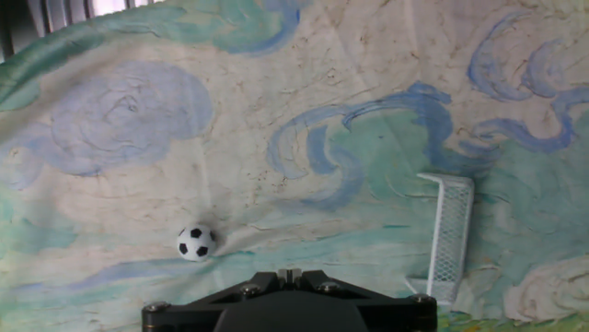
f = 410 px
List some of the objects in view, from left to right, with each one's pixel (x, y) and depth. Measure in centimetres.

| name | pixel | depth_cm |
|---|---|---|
| small soccer ball | [197, 243] | 37.7 |
| white toy soccer goal | [456, 194] | 36.8 |

